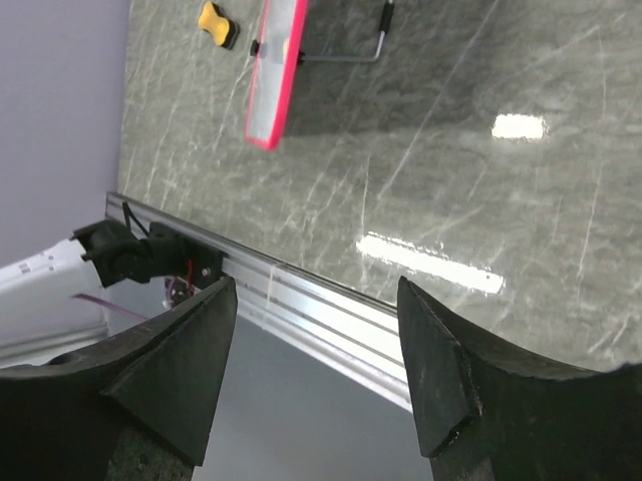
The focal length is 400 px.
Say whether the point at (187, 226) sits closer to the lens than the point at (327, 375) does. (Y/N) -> N
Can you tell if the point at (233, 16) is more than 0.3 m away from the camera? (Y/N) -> Y
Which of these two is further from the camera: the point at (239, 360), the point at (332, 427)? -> the point at (239, 360)
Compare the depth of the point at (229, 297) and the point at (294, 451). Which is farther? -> the point at (294, 451)
